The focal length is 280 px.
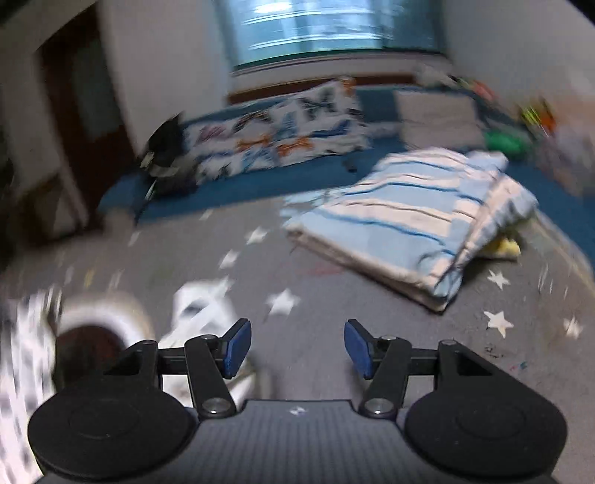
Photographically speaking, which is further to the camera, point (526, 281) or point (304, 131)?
point (304, 131)

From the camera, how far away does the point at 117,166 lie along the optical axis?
201.1cm

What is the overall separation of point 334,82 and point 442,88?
2.593ft

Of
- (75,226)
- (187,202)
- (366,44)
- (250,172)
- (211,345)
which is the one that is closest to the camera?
(211,345)

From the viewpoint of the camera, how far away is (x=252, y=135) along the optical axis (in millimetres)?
1547

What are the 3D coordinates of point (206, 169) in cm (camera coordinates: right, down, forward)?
(-52.5, -51.2, 150.7)

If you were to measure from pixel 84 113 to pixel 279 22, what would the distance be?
1.967 meters

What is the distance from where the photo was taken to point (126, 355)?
7.5 centimetres

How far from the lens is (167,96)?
1591 mm

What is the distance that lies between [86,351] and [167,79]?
2.000m

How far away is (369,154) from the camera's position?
1.452m

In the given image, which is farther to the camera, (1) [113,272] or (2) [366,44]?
(2) [366,44]

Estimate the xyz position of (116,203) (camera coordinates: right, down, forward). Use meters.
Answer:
(-0.904, -0.271, 1.161)

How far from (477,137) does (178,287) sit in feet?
6.004

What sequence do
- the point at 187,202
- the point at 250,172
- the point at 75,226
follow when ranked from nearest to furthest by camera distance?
the point at 187,202 < the point at 250,172 < the point at 75,226

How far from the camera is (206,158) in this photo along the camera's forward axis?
153.9cm

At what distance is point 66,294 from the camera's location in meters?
0.310

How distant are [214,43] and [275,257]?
80.07 inches

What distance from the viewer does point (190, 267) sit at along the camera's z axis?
306 millimetres

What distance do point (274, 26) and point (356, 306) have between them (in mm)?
2660

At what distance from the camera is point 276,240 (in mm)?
317

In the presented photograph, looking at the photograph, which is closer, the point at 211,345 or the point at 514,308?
the point at 211,345

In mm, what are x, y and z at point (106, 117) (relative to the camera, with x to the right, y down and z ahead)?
(-1698, -1249, 1810)
